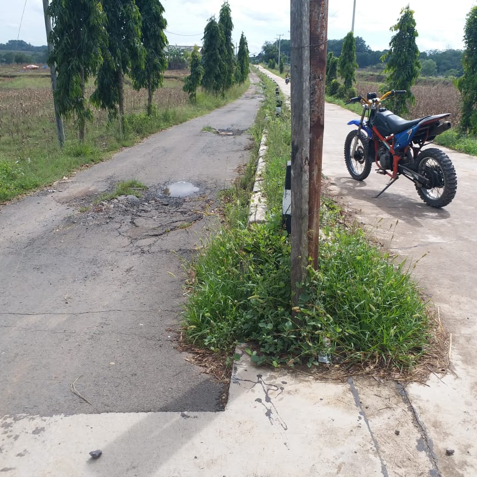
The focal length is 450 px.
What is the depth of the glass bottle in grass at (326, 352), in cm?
300.2
